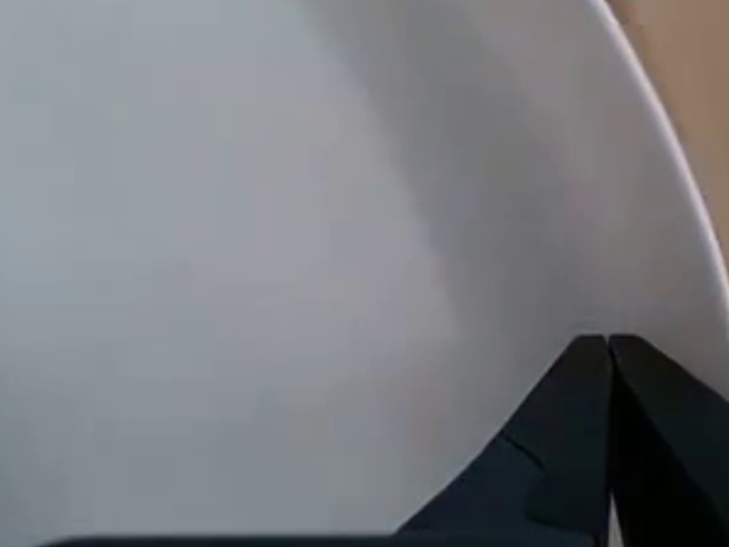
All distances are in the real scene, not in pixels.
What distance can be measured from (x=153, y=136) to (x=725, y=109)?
0.276ft

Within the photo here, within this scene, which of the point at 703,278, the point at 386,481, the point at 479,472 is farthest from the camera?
the point at 386,481

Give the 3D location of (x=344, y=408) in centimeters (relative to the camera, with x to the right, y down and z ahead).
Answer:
(-0.2, 2.0, 12.5)

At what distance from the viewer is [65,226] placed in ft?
0.442

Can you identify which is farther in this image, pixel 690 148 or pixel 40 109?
pixel 40 109

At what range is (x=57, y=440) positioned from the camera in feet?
0.459

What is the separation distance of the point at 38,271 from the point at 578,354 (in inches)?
3.40

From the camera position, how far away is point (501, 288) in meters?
0.114

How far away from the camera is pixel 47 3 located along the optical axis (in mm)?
129

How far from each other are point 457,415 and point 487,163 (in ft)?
0.123

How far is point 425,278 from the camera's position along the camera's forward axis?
119mm

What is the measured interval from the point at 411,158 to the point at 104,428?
6.5cm

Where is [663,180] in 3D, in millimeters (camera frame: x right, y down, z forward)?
(38, -12, 97)

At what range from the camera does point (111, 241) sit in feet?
0.436

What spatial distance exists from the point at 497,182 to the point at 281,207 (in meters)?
0.033

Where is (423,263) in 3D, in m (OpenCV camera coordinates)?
(0.009, -0.001, 0.119)

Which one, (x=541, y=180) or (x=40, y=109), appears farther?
(x=40, y=109)

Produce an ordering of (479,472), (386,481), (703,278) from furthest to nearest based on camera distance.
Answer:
(386,481)
(703,278)
(479,472)

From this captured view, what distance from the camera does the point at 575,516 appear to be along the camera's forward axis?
0.197ft

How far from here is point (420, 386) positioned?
0.397 ft

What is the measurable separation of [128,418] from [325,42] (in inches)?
2.58

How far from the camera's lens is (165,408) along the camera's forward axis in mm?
134
